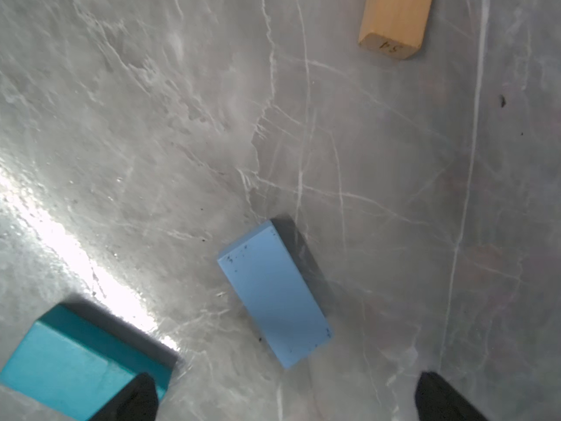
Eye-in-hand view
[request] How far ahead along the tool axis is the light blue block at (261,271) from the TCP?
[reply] 47 millimeters.
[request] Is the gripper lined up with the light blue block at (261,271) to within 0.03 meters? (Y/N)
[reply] Y.
